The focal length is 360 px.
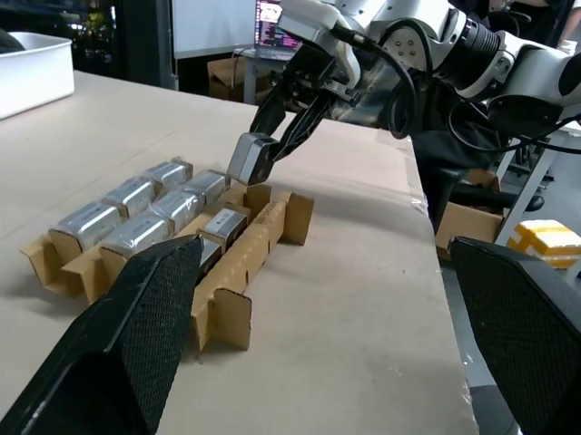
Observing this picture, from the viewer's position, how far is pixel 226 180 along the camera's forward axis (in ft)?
1.12

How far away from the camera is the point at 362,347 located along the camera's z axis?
0.25 metres

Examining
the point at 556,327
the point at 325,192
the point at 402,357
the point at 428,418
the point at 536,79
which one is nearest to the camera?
the point at 556,327

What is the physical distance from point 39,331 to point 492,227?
143.2cm

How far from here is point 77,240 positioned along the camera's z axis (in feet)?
0.82

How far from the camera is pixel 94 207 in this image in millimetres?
276

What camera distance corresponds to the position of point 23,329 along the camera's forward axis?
0.22 metres

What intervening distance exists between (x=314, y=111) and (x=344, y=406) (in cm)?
23.7

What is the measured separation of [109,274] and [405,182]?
39.0 cm

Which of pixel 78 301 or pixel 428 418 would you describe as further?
pixel 78 301

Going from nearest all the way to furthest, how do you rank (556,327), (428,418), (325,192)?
(556,327) < (428,418) < (325,192)

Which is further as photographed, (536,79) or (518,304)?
(536,79)

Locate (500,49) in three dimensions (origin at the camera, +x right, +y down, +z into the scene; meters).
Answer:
(0.188, -0.153, 0.315)

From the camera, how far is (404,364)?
24.0cm

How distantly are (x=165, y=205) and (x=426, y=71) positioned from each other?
261 mm

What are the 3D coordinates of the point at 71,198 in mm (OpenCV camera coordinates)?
(-221, -23, 359)

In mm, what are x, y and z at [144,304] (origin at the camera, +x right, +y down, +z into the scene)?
(-27, 16, 66)

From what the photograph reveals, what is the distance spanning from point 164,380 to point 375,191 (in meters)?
0.42

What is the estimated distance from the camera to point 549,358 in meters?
0.06

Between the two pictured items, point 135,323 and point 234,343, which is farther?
point 234,343

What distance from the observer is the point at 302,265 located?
0.32 meters

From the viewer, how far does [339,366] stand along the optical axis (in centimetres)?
23.3

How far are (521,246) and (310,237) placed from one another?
1.63m
